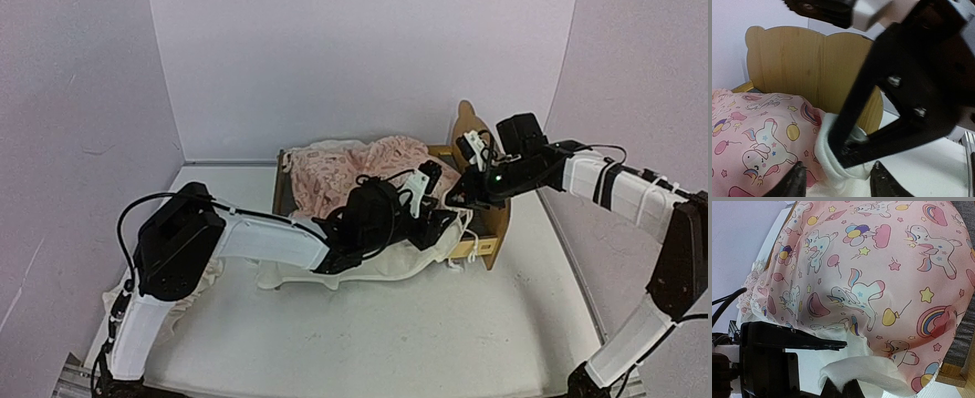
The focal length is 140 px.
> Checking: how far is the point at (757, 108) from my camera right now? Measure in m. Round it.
That's 0.15 meters.
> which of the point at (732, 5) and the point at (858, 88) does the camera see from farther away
The point at (732, 5) is further.
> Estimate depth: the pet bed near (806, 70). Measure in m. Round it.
0.25 meters from the camera.
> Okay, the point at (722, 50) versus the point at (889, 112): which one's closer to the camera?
I'd say the point at (722, 50).
